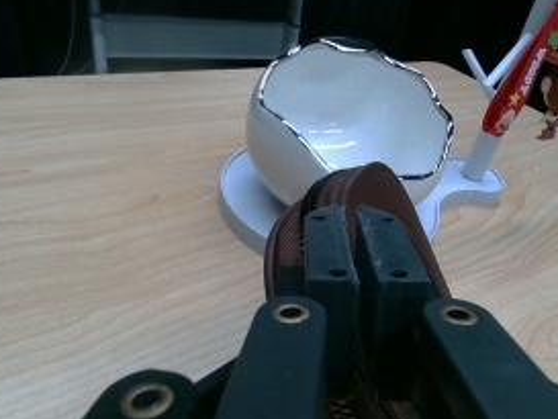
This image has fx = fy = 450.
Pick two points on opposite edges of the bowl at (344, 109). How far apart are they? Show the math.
Actual size ≈ 13.4 cm
Opposite edges: (248, 122), (450, 119)
Apparent size = √((450 - 248)² + (122 - 119)²) = 202 px
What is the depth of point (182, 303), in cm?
25.0
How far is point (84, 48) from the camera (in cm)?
179.2
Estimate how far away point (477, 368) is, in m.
0.059
